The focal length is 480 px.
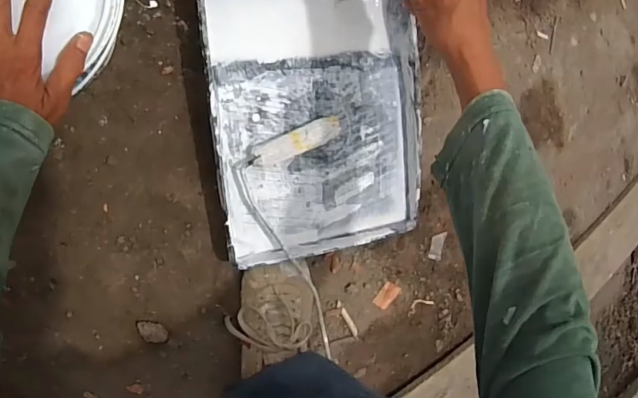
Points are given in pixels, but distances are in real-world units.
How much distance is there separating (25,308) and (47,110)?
1.176 feet

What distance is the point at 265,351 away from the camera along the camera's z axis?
1.880 ft

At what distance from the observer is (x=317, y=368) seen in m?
0.479

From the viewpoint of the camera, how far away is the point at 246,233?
1.921 ft

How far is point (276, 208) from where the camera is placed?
590 millimetres

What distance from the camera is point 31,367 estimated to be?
54.1 cm

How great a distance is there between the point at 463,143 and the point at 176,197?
35.3 cm

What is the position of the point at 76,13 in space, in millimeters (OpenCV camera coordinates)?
(-194, -152, 331)

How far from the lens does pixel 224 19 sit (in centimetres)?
54.7

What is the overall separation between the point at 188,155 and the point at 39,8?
0.291m

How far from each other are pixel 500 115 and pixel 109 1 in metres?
0.333

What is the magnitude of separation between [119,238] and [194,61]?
24.1cm

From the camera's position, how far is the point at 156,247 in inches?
22.56

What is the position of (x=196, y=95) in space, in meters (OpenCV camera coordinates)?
(-0.149, -0.127, 0.561)

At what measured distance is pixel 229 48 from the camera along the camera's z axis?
554 mm

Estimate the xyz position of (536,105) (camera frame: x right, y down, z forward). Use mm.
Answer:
(393, -156, 775)

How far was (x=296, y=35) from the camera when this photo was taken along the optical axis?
0.572 m
